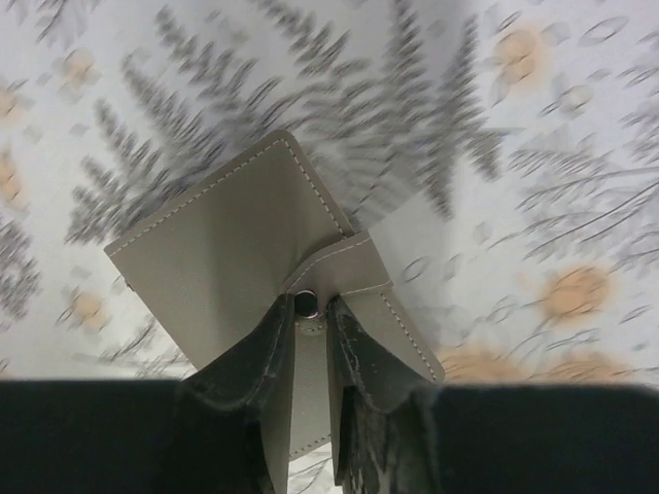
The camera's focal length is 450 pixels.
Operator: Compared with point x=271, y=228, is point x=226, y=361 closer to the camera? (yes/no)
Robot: Yes.
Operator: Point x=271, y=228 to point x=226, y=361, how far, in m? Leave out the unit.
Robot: 0.062
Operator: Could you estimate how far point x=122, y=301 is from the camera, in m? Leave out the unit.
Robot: 0.172
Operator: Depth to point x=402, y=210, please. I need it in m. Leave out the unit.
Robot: 0.152
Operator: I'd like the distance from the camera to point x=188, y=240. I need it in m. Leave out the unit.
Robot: 0.142
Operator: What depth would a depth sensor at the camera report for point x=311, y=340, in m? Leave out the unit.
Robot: 0.152
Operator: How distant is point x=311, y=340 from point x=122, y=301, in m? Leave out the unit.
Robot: 0.078
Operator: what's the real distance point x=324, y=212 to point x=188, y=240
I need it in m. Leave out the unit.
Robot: 0.045
